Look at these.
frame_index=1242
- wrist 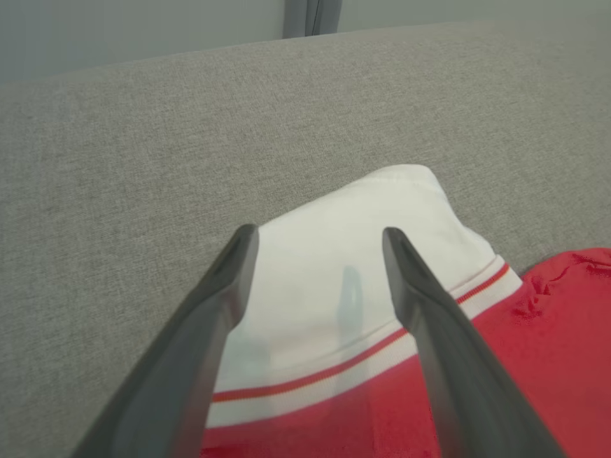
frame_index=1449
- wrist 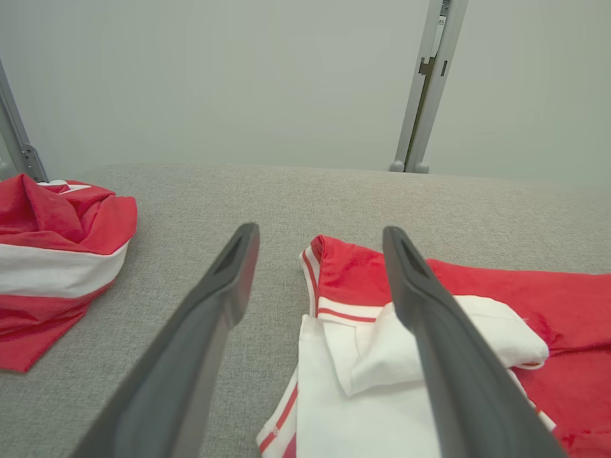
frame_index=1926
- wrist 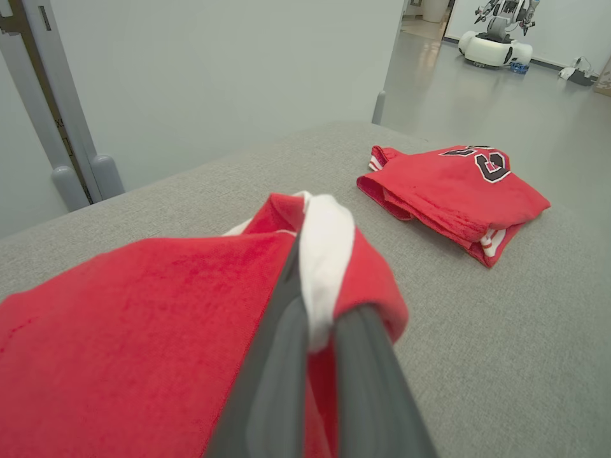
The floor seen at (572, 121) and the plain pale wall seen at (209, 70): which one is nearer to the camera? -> plain pale wall
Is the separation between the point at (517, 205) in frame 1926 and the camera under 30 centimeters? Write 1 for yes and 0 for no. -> 0
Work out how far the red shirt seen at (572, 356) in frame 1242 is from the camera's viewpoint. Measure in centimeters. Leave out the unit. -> 15.4
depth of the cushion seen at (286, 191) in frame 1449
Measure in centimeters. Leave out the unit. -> 38.8
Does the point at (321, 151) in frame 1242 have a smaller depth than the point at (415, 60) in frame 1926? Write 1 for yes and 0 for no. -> 1
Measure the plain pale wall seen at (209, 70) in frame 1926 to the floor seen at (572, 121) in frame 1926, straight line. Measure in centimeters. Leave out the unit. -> 236.0
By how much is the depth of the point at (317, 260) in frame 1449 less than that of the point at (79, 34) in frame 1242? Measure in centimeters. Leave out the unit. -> 20.9
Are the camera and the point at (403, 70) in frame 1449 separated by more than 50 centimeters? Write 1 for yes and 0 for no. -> 1
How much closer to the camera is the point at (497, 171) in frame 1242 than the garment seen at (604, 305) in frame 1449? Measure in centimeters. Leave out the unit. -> 3.7
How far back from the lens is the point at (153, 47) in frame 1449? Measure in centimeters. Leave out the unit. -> 68.3
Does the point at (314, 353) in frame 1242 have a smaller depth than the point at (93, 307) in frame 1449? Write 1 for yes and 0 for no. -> 1
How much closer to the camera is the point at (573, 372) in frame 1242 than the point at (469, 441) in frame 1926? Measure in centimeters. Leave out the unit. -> 4.3
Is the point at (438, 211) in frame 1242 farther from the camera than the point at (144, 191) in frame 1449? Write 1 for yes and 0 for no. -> 0
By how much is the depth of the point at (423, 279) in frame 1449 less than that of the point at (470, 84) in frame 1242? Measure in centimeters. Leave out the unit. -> 15.2
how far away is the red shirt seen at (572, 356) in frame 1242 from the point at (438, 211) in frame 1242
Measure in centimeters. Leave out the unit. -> 10.3
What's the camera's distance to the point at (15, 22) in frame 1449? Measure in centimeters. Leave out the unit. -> 63.6
